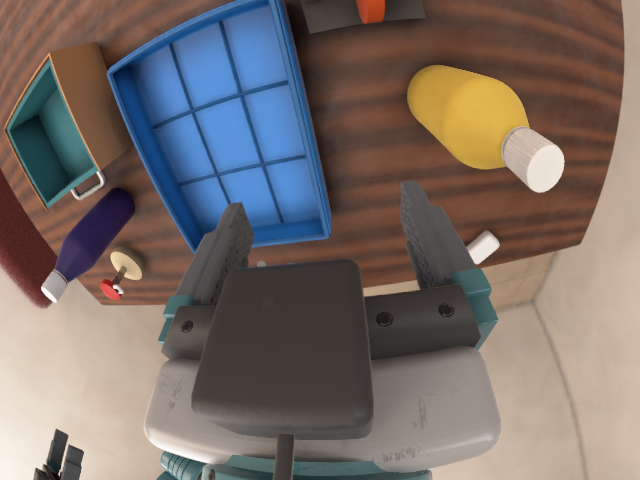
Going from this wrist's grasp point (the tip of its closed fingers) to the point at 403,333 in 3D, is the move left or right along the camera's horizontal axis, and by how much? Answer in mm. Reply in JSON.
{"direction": "right", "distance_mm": 20}

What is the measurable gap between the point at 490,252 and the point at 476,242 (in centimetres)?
3.7

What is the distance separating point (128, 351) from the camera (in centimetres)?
145.6

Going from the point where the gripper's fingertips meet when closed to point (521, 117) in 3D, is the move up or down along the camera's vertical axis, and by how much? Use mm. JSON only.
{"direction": "up", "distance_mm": 65}

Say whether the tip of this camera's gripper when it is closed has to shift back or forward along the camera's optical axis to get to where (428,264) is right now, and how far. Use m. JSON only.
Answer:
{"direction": "back", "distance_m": 0.050}

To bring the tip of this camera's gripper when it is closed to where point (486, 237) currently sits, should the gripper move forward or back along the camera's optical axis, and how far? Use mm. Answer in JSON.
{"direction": "forward", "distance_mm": 214}

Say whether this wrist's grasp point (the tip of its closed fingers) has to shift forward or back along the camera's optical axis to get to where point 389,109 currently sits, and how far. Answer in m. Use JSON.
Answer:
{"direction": "forward", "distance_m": 0.119}

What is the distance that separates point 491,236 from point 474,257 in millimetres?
48

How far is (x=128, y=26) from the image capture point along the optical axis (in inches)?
7.49

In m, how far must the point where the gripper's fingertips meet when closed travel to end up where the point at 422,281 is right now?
0.073

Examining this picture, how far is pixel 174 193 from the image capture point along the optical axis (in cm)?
34.0

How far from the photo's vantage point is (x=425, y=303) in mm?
68

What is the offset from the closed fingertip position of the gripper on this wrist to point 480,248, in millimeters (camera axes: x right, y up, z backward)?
(268, -33, -225)

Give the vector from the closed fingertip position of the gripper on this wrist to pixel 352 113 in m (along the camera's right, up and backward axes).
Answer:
(0.037, 0.131, -0.126)

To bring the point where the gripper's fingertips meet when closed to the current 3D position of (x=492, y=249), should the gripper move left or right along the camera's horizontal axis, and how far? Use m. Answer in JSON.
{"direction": "right", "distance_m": 0.295}

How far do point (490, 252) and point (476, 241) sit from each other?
0.037 meters

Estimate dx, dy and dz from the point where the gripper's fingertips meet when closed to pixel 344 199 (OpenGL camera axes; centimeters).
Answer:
(3.3, 3.9, -20.6)

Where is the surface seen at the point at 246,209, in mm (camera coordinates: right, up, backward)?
(-110, 46, -378)

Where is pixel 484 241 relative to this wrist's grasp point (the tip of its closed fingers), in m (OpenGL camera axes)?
(0.271, -0.021, -0.217)

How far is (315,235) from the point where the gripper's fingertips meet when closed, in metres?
0.187
